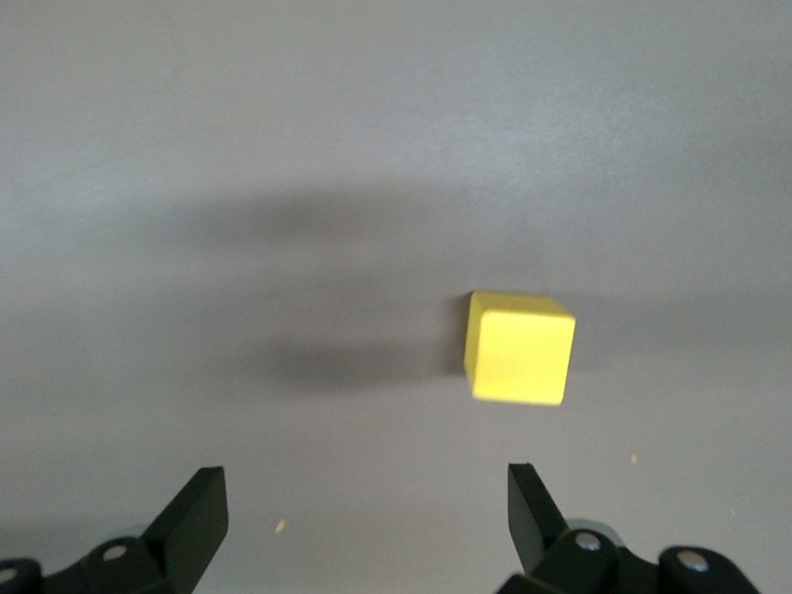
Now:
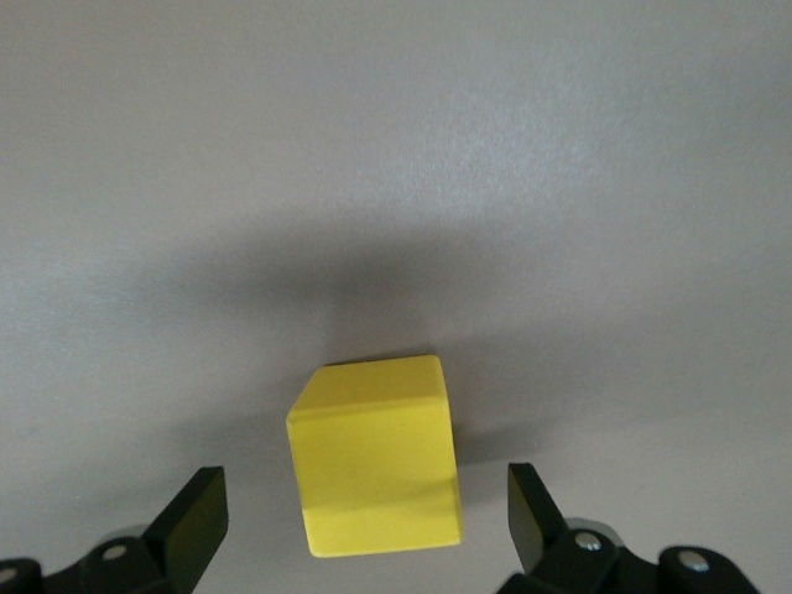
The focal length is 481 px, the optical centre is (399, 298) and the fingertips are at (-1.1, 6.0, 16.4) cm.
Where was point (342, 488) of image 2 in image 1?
[505, 358]
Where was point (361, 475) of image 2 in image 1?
[518, 353]
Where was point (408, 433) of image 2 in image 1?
[550, 333]
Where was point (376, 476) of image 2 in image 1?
[526, 354]
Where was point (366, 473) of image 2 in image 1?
[521, 352]
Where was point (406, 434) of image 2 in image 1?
[549, 333]
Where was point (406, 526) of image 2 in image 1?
[534, 387]
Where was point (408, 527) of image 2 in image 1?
[536, 388]
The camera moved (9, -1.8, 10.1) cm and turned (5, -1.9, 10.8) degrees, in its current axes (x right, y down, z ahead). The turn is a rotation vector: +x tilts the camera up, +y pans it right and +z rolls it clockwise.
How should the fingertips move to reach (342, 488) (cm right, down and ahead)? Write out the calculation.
Same point in image 1: (505, 358)
Lens distortion: small
Without the rotation = (505, 358) rotated by (-5, 1.9, -10.8) degrees = (537, 379)
Disparity in x = 537 - 342 = 195 px
Pixels from centre = 537 - 399 = 138 px
Depth = (focal length * move right - pixels from centre * move ahead) / disparity = (481 * 9 - 138 * 10.1) / 195 = (4329 - 1393.8) / 195 = 2935.2 / 195 = 15.1 cm
Right of the camera = (x - centre x) * depth / focal length = (342 - 399) * 15.1 / 481 = -1.8 cm
Down from the camera = (y - centre y) * depth / focal length = (488 - 298) * 15.1 / 481 = 6.0 cm
From the fingertips = (right, down, depth) - fingertips = (-1.8, 6.0, 15.1) - (-1.1, 6.0, 16.4) = (-0.7, 0.0, -1.3) cm
Between the fingers? yes
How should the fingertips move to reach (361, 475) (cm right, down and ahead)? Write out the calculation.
Same point in image 1: (518, 353)
Lens distortion: small
Without the rotation = (518, 353) rotated by (-5, 1.9, -10.8) degrees = (549, 371)
Disparity in x = 549 - 361 = 188 px
Pixels from centre = 549 - 399 = 150 px
Depth = (focal length * move right - pixels from centre * move ahead) / disparity = (481 * 9 - 150 * 10.1) / 188 = (4329 - 1515) / 188 = 2814 / 188 = 15.0 cm
Right of the camera = (x - centre x) * depth / focal length = (361 - 399) * 15.0 / 481 = -1.2 cm
Down from the camera = (y - centre y) * depth / focal length = (475 - 298) * 15.0 / 481 = 5.5 cm
From the fingertips = (right, down, depth) - fingertips = (-1.2, 5.5, 15.0) - (-1.1, 6.0, 16.4) = (-0.1, -0.5, -1.4) cm
Between the fingers? yes
